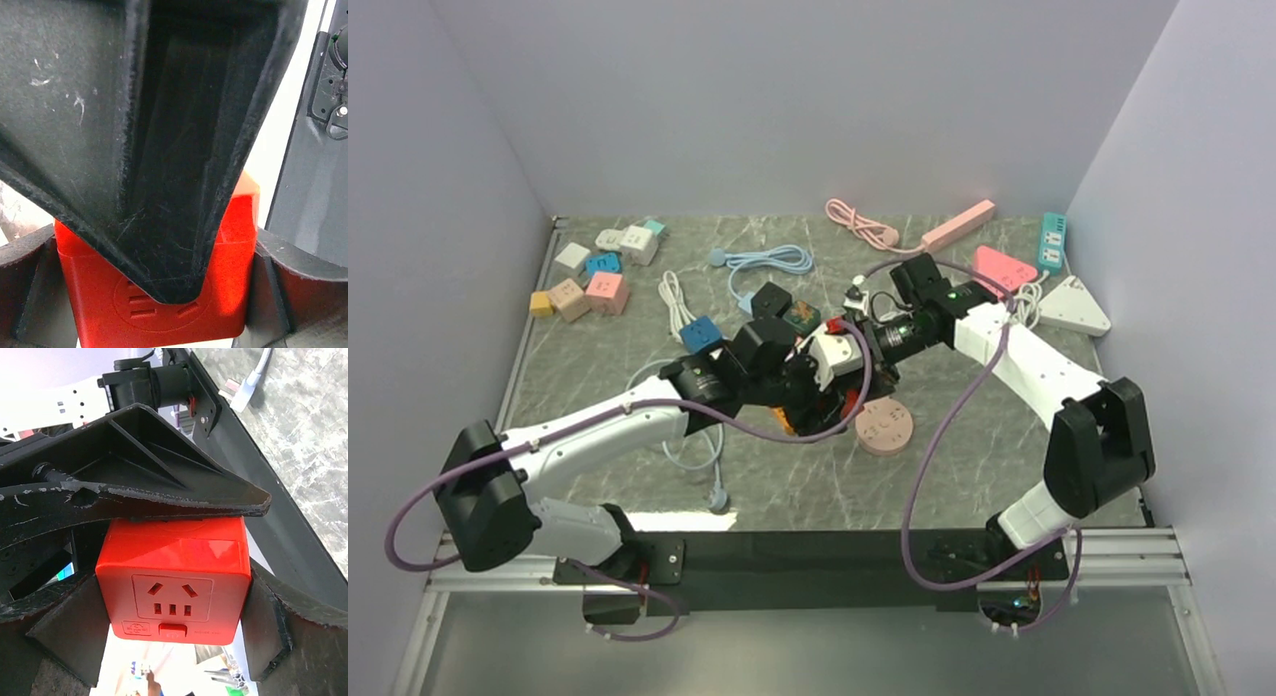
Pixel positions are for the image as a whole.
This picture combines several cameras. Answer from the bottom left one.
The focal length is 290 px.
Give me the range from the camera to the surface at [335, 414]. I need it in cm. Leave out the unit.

25.4

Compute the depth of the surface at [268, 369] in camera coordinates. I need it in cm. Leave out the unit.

31.4

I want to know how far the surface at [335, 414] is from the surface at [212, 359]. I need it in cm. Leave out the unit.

23.0

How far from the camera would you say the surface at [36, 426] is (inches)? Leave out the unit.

16.3

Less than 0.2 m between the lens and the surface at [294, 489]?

no

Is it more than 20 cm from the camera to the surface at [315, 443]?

yes

